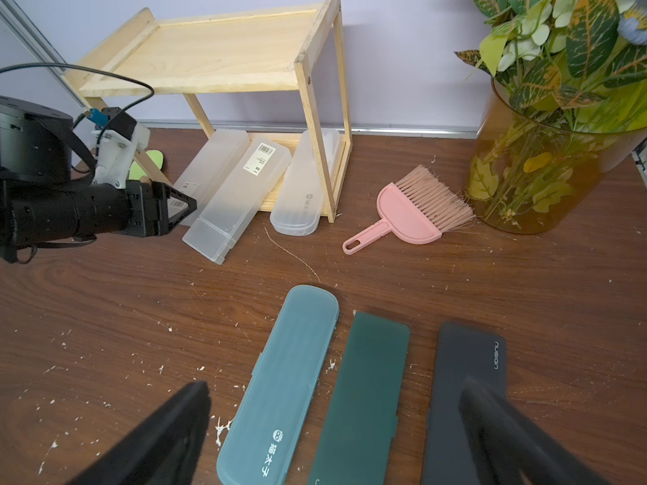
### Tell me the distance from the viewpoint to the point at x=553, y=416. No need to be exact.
~28 cm.

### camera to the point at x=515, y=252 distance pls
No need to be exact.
~38 cm.

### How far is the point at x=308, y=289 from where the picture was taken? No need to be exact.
~38 cm.

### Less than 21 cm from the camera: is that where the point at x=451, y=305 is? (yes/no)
No.

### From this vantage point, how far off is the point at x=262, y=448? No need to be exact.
~29 cm.

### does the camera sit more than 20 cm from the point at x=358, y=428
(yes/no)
Yes.

